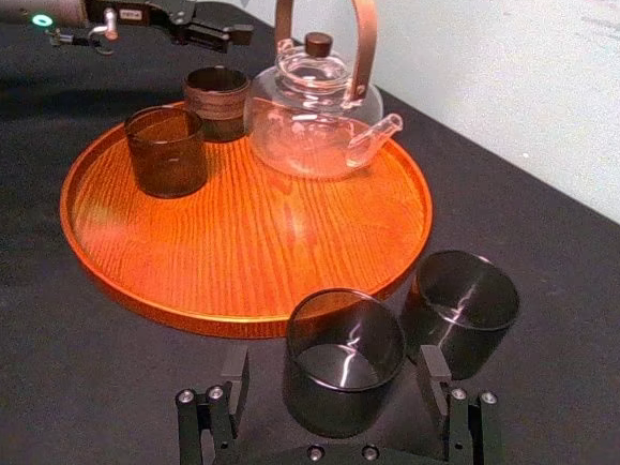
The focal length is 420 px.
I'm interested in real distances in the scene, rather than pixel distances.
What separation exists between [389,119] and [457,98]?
22.2 centimetres

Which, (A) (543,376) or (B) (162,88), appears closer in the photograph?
(A) (543,376)

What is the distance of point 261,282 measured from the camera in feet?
1.052

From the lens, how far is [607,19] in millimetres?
373

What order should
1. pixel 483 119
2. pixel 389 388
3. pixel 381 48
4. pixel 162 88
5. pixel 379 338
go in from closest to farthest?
pixel 389 388 < pixel 379 338 < pixel 483 119 < pixel 162 88 < pixel 381 48

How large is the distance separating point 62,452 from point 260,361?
116 mm

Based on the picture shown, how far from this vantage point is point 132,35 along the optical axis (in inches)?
27.04

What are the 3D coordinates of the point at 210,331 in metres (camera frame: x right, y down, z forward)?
(-0.066, 0.066, 0.281)

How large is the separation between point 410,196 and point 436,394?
0.931 feet

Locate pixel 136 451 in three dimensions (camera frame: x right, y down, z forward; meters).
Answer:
(-0.094, 0.119, 0.228)

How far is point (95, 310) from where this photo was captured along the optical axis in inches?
11.57

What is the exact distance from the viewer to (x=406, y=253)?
35.5 centimetres

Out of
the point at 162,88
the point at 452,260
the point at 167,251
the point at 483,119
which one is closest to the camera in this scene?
the point at 452,260

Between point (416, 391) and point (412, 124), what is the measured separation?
0.367m

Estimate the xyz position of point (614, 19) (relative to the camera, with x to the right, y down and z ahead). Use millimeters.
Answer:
(273, -191, 369)

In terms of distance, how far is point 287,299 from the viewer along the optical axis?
1.018 ft

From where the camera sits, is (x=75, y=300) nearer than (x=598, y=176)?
Yes

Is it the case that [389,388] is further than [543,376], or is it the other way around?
[543,376]

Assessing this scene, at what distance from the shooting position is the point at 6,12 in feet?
1.173

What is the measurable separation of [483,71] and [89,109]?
0.465m

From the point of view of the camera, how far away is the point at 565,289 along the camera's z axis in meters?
0.341

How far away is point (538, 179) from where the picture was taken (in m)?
0.465

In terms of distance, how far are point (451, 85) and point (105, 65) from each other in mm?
472
